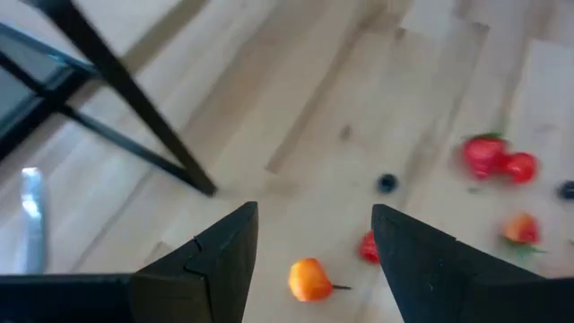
Operator: How far ahead of the fingertips, along the gripper's axis, is the orange berry? A rough figure will do. Spell it out.
Robot: six centimetres
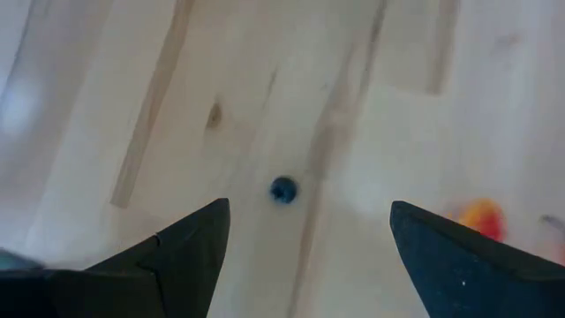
Operator: How far ahead of the fingertips, along the gripper's axis, is the small dark berry? A rough figure will do. Spell it out.
Robot: five centimetres
